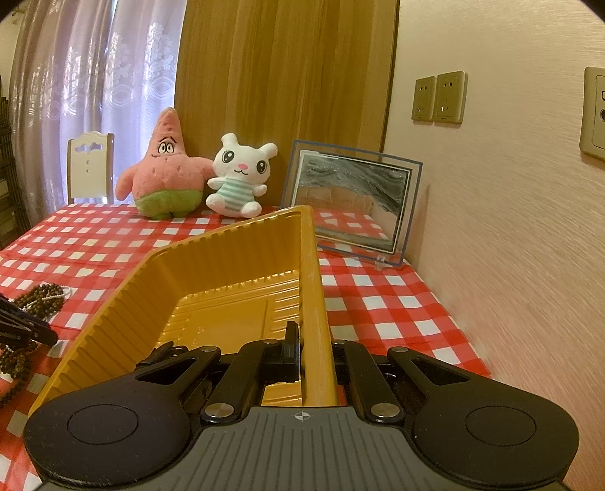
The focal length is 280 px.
How far does point <306, 256> lie from the point of view of this shot, in centimetres? Roughly is fine. Answer: 17 cm
Report the depth value at the white chair seen at <88, 166>. Answer in centimetres. Roughly is fine. Answer: 117 cm
Determine the distance from point <542, 265> to the white chair seen at <88, 166>. Answer in centimetres. Roughly is fine. Answer: 180 cm
Let me know whether point <76, 158> is farther from the camera than 190 cm. True or false? Answer: False
